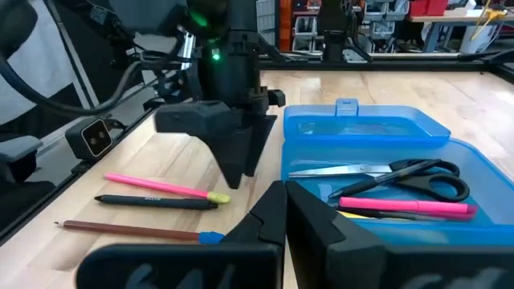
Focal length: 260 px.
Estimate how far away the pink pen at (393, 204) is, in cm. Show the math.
Real span ≈ 12.6 cm
Edge pixels: (339, 202), (476, 209)
Span in pixels = √((476 − 339)² + (209 − 202)²) = 137 px
Depth = focal length × real span / span in pixels = 260 × 12.6 / 137 = 23.9 cm
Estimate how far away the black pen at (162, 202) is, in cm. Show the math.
Real span ≈ 14.0 cm
Edge pixels: (95, 199), (217, 205)
Span in pixels = √((217 − 95)² + (205 − 199)²) = 122 px
Depth = focal length × real span / span in pixels = 260 × 14.0 / 122 = 29.8 cm
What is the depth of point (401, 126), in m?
0.41
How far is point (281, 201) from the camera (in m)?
0.08
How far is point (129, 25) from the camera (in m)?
0.19
